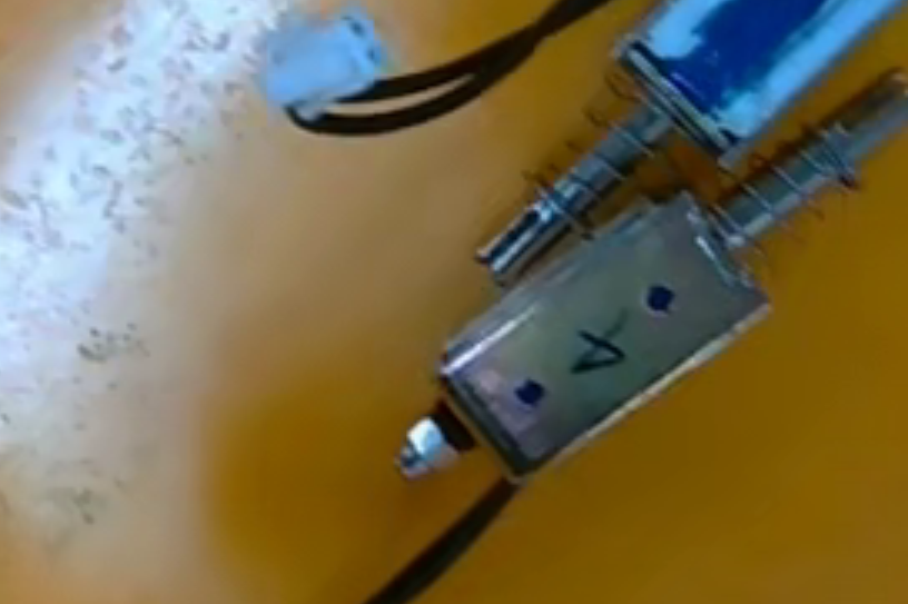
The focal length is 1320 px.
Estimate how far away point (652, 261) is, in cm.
12.3
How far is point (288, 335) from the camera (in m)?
0.144
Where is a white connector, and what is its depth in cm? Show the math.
Location: (302, 65)
Endpoints: (265, 84), (376, 29)
Size in pixels = sqrt((376 - 265)^2 + (84 - 29)^2) = 124 px
Physical size: about 1.3 cm
Depth = focal length * physical size / size in pixels = 1320 * 1.3 / 124 = 13.8 cm
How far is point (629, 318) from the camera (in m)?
0.124
